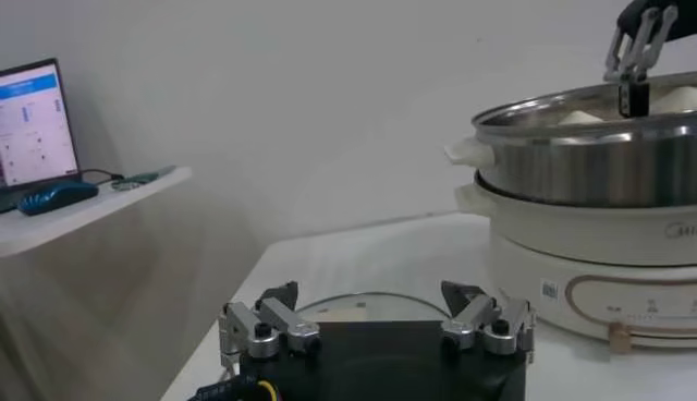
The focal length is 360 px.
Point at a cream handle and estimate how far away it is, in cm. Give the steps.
Pixel: (471, 154)
Edge pixels: (448, 157), (493, 149)
Size in the image = sqrt((493 - 448)**2 + (157 - 149)**2) = 46 px
Physical size ~ 4.8 cm
Distance from the camera = focal length * physical size / size in the image = 360 * 4.8 / 46 = 37.6 cm
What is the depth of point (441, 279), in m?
0.522
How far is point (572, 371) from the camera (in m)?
0.331
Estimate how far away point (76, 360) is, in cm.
98.6
